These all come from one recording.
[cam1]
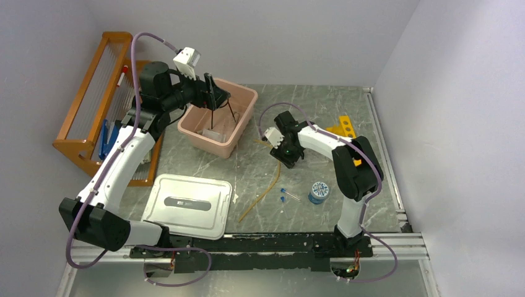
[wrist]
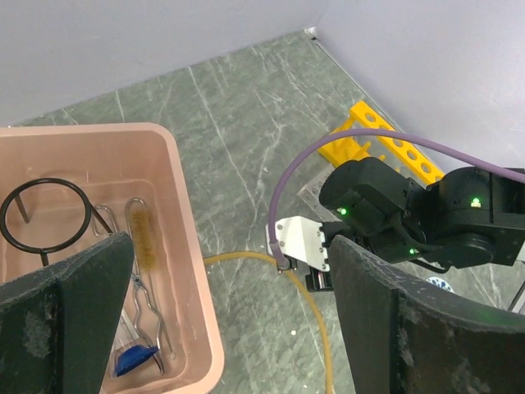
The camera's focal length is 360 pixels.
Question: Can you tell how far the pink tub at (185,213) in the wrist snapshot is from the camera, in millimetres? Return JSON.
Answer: {"answer_mm": 368}

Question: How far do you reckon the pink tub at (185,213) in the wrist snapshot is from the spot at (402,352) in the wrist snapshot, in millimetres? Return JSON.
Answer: {"answer_mm": 308}

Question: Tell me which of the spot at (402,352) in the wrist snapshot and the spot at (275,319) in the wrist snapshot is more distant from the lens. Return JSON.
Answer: {"answer": "spot at (275,319) in the wrist snapshot"}

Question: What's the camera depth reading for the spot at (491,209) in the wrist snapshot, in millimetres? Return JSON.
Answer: {"answer_mm": 285}

